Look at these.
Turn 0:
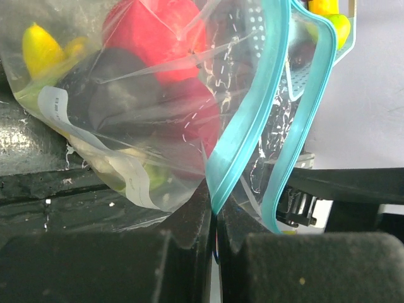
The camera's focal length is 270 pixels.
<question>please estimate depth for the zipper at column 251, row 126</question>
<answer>around 0.111m</answer>
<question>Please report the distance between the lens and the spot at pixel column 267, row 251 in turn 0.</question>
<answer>around 0.032m</answer>
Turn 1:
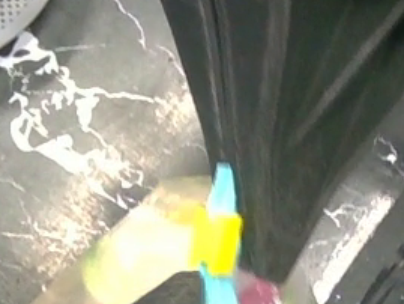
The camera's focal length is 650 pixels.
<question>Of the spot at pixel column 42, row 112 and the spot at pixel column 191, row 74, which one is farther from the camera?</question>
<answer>the spot at pixel column 42, row 112</answer>
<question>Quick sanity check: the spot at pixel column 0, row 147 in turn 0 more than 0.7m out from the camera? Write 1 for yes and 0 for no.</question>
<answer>0</answer>
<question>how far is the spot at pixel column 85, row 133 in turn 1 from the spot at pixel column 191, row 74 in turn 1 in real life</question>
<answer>around 0.272m</answer>
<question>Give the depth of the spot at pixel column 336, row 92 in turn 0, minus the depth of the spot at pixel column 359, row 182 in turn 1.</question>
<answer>0.284m</answer>
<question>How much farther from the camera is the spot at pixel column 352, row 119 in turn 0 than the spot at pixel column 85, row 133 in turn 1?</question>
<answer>0.268m</answer>
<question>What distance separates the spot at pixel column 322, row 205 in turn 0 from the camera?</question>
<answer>around 0.419m</answer>
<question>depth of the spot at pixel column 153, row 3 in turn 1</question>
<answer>around 0.439m</answer>
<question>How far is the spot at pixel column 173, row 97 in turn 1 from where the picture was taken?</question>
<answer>around 0.425m</answer>
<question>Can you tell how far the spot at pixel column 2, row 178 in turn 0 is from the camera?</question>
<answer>around 0.283m</answer>
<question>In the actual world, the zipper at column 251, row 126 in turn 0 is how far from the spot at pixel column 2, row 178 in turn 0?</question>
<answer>around 0.282m</answer>
